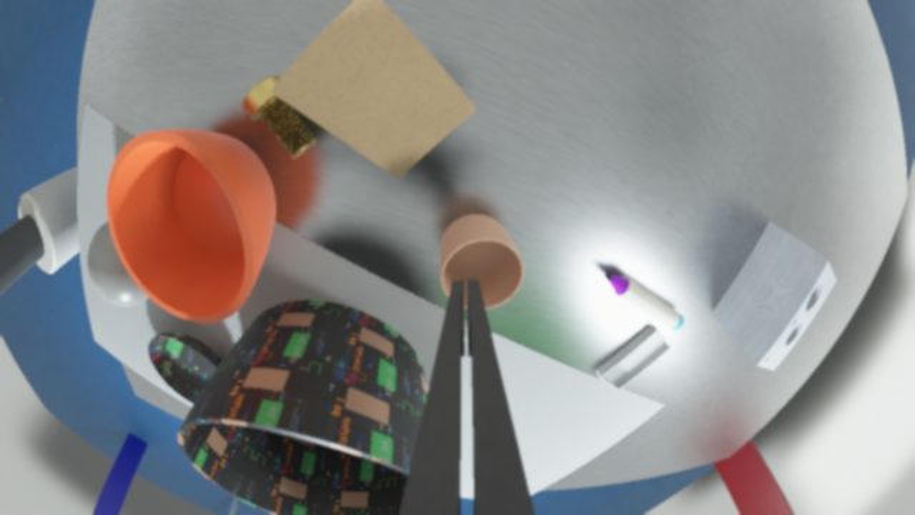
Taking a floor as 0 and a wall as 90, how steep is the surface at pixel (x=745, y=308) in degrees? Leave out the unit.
90
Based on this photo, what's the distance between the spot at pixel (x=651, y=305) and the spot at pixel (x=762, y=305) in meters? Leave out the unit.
0.125
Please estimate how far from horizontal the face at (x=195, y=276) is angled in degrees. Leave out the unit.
77
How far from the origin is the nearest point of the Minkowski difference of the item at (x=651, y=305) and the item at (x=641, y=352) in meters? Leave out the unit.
0.007
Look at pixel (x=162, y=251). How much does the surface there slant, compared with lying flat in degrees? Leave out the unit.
77
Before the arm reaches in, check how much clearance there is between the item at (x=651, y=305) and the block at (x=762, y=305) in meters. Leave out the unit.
0.055
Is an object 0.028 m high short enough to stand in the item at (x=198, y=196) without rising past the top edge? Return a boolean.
True
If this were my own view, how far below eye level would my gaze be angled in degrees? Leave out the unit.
61
